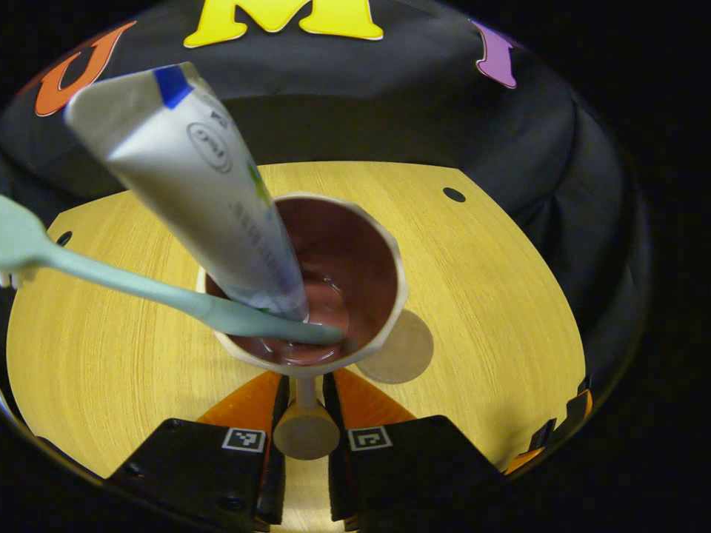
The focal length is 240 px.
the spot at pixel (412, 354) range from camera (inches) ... 9.3
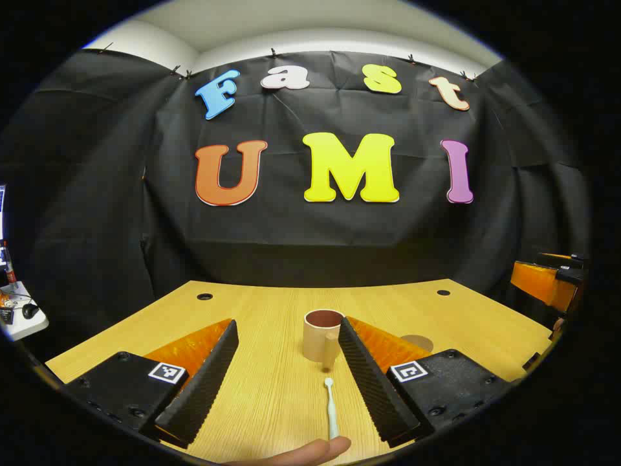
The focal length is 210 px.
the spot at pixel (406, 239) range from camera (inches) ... 28.3
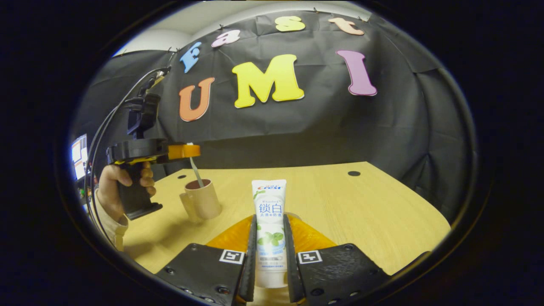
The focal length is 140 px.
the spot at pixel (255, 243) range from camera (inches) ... 3.3
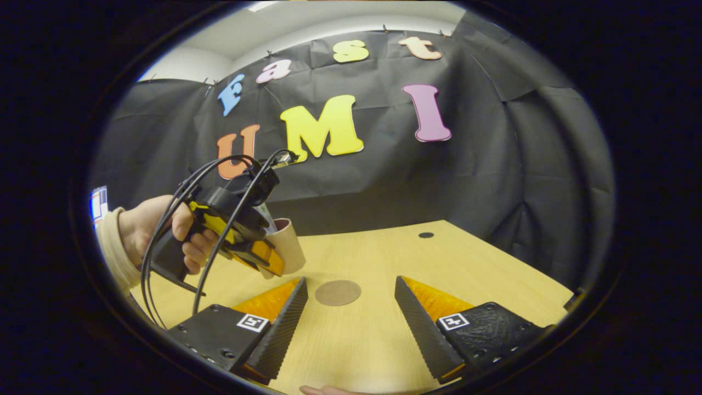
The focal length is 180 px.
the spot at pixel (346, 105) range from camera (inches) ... 24.9
